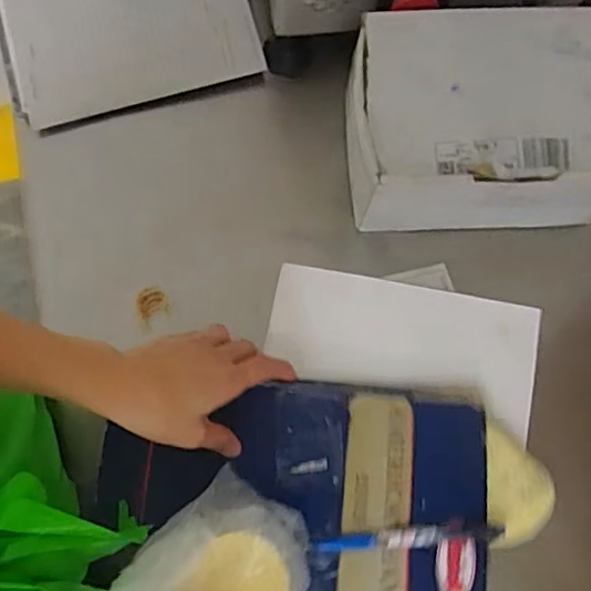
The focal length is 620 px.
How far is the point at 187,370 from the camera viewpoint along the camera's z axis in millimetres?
390

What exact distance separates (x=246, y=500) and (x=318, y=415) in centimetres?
8.5

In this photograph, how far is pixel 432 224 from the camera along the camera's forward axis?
53.0 cm

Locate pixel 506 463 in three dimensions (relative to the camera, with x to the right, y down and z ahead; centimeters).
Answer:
(15.2, 12.1, 44.4)

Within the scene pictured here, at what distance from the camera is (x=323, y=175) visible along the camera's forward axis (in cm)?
55.5

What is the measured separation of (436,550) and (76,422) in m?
0.298

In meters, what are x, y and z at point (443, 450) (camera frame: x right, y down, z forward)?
(0.107, 0.113, 0.445)

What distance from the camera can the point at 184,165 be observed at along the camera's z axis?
1.868ft

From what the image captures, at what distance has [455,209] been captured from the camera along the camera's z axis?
50.0 cm

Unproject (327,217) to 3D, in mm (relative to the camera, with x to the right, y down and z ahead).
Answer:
(27, -67, 546)

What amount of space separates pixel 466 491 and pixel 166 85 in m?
0.419

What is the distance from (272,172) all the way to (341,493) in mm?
288

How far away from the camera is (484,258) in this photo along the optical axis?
541 mm

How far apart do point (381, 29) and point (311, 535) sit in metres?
0.375

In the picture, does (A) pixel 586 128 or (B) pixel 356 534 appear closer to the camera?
(B) pixel 356 534

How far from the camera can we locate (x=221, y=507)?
389 mm

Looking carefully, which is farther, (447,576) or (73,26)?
(73,26)

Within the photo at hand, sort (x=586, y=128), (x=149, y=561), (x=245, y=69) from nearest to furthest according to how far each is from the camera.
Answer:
(x=149, y=561) < (x=586, y=128) < (x=245, y=69)

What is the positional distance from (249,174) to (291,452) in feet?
0.843

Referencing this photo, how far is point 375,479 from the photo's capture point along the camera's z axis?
0.439m

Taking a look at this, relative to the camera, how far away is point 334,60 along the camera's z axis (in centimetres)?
56.1

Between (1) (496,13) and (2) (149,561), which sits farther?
(1) (496,13)

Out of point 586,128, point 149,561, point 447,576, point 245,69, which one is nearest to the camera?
point 149,561
